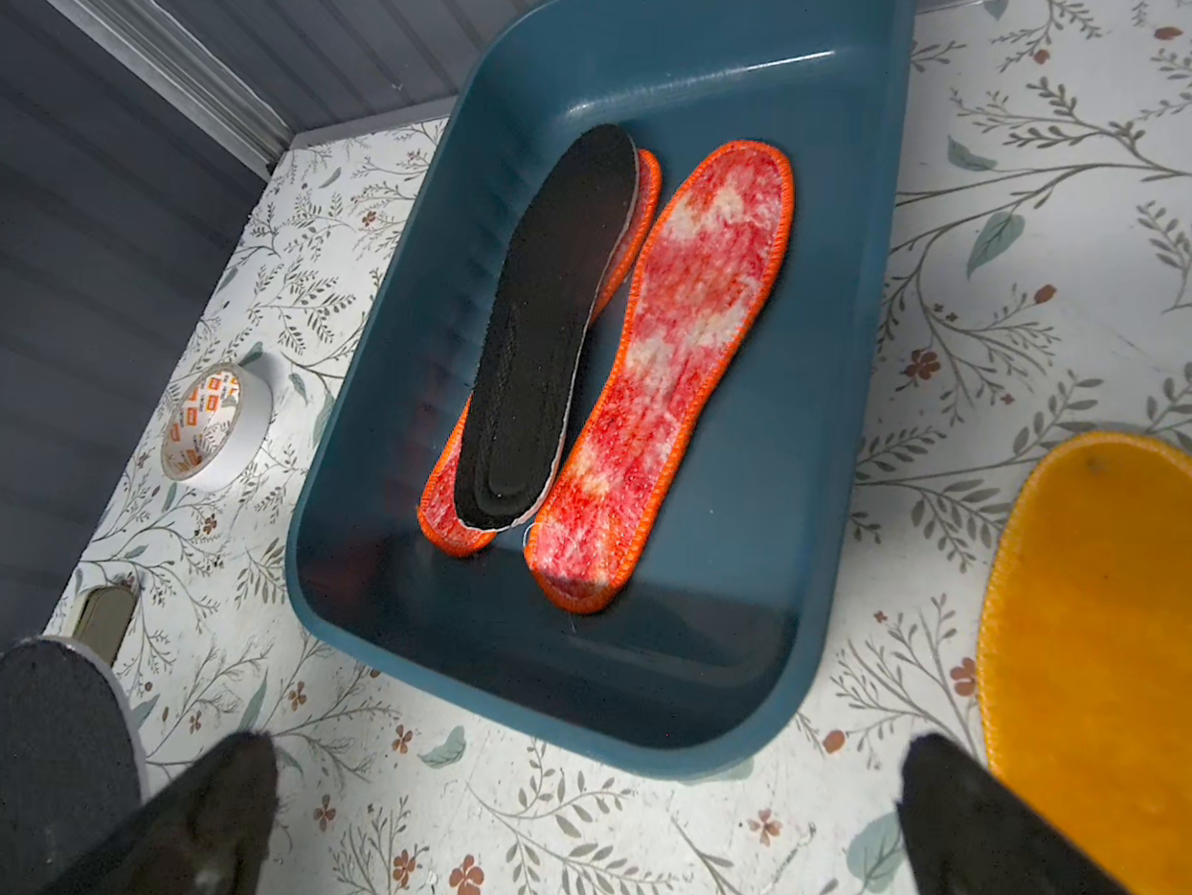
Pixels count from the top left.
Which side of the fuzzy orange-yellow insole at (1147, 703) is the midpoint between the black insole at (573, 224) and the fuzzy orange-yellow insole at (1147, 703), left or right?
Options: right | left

left

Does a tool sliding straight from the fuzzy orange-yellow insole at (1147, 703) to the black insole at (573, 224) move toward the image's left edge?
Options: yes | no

yes

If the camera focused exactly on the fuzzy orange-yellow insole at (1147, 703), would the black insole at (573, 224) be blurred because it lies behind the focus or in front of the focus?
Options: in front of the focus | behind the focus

behind the focus

